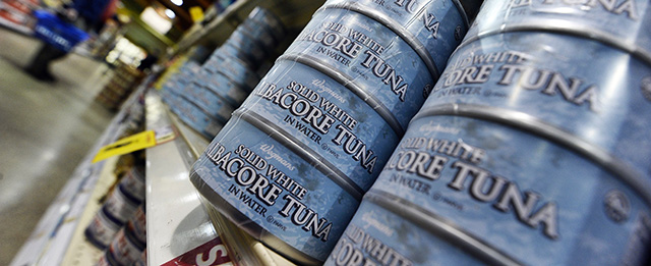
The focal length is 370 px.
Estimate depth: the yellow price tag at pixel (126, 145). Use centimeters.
41.6 cm
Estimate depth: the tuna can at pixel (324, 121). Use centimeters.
20.6 cm
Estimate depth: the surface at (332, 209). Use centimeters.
20.4 cm
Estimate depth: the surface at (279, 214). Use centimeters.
19.7 cm
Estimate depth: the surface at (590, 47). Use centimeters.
14.7 cm
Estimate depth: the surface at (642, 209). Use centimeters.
13.9 cm
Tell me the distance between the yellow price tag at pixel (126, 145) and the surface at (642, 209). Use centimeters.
44.2 cm
